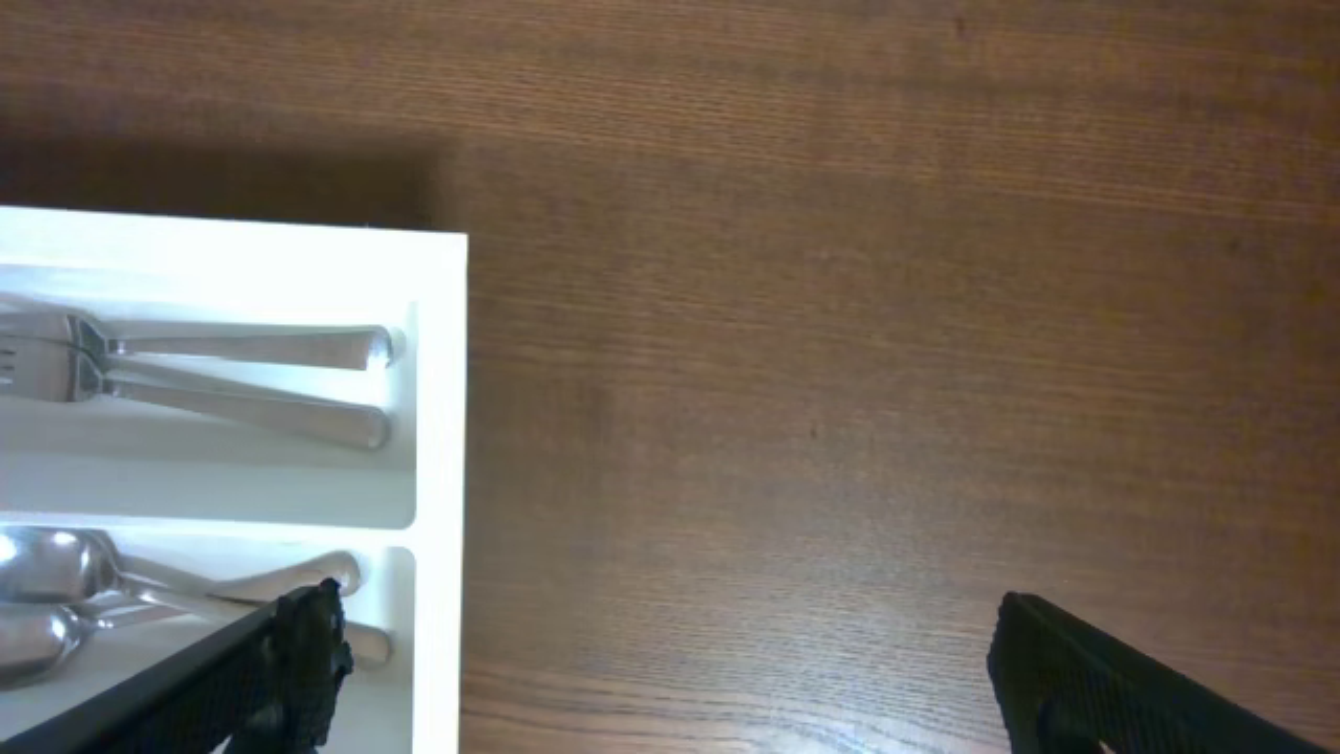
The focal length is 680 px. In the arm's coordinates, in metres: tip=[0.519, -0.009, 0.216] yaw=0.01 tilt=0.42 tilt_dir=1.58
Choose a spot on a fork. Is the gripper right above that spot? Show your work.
Fork: at (350, 346)
Going straight down, the gripper lands at: (666, 448)
Gap right in the picture ≈ -0.143 m
Gap up in the picture ≈ 0.045 m
Picture right, in the arm's axes = (cos(yaw), sin(yaw)) = (cos(0.01), sin(0.01)) = (1.000, 0.010)
Picture up, in the arm's axes = (-sin(yaw), cos(yaw)) = (-0.010, 1.000)
Move = gap right × picture right + gap up × picture up = -0.143 × (1.000, 0.010) + 0.045 × (-0.010, 1.000) = (-0.143, 0.044) m
Goal = tip + move = (0.519, -0.009) + (-0.143, 0.044) = (0.376, 0.035) m
Distance to move = √((-0.143)² + 0.044²) = 0.150 m
Lined up (within 0.02 m)? 0.150 ≥ 0.02, so no
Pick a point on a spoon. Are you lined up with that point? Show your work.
Spoon: at (45, 629)
Going straight down, the gripper lands at: (666, 448)
Gap right in the picture ≈ -0.284 m
Gap up in the picture ≈ -0.084 m
Picture right, in the arm's axes = (cos(yaw), sin(yaw)) = (cos(0.01), sin(0.01)) = (1.000, 0.010)
Picture up, in the arm's axes = (-sin(yaw), cos(yaw)) = (-0.010, 1.000)
Move = gap right × picture right + gap up × picture up = -0.284 × (1.000, 0.010) + (-0.084) × (-0.010, 1.000) = (-0.283, -0.087) m
Goal = tip + move = (0.519, -0.009) + (-0.283, -0.087) = (0.236, -0.096) m
Distance to move = √((-0.283)² + (-0.087)²) = 0.296 m
Lined up (within 0.02 m)? 0.296 ≥ 0.02, so no
